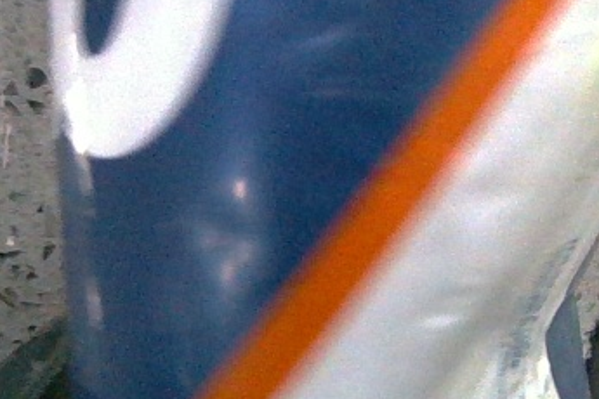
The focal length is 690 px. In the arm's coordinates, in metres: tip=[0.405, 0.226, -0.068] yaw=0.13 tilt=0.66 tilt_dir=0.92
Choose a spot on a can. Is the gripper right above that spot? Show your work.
Can: at (266, 387)
Where the gripper would land: (330, 326)
Gap right in the picture ~ -0.017 m
Gap up in the picture ~ -0.003 m
Picture right, in the arm's axes = (cos(yaw), sin(yaw)) = (cos(0.13), sin(0.13)) = (0.992, 0.130)
Picture up, in the arm's axes = (-sin(yaw), cos(yaw)) = (-0.130, 0.992)
Move = gap right * picture right + gap up * picture up = -0.017 * (0.992, 0.130) + (-0.003) * (-0.130, 0.992) = (-0.016, -0.005) m
New position = tip + move = (0.405, 0.226) + (-0.016, -0.005) = (0.389, 0.221) m
Length of the move = sqrt((-0.016)**2 + (-0.005)**2) = 0.017 m
Lined up (within 0.02 m)? 0.017 < 0.02, so yes
